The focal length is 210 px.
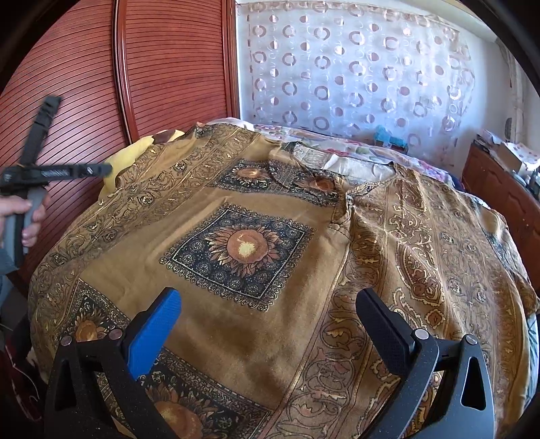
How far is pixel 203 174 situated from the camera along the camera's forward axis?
0.288 meters

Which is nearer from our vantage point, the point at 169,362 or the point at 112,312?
the point at 169,362

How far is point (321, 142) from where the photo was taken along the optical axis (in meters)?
1.118

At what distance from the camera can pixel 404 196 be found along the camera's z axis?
248mm

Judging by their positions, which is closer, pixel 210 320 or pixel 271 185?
pixel 210 320

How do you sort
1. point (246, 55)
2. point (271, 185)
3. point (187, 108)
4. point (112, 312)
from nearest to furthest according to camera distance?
1. point (112, 312)
2. point (271, 185)
3. point (187, 108)
4. point (246, 55)

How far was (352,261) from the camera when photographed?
0.568ft

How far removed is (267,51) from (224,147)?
1923 millimetres

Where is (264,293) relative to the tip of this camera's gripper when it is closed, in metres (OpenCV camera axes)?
(-0.004, 0.011, 0.023)

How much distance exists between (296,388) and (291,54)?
7.086 ft

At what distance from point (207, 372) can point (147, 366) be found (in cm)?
5.8

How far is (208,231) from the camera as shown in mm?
199

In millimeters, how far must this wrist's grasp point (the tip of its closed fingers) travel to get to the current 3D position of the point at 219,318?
45

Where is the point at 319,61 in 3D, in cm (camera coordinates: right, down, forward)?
(45.6, -149.7, 136.1)

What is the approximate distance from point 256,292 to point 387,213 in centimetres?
17.8

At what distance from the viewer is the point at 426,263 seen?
0.163 metres

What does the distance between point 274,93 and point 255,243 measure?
6.744 feet

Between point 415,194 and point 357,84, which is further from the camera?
point 357,84

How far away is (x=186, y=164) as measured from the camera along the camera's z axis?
29.3 cm

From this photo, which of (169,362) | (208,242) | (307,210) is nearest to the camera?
(169,362)

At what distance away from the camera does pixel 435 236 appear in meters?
0.191

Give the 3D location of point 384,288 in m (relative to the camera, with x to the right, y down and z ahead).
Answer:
(0.096, 0.048, 0.148)

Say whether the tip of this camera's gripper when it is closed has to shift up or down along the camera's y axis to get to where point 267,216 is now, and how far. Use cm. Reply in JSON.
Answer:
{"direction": "up", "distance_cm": 5.1}

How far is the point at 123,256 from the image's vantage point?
16.0cm

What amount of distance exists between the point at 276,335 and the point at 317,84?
201.6cm

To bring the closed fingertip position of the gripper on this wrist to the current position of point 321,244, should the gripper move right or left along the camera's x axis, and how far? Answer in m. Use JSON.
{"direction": "right", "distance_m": 0.048}

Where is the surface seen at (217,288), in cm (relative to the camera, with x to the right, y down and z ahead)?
(-4.0, 4.5, 15.7)
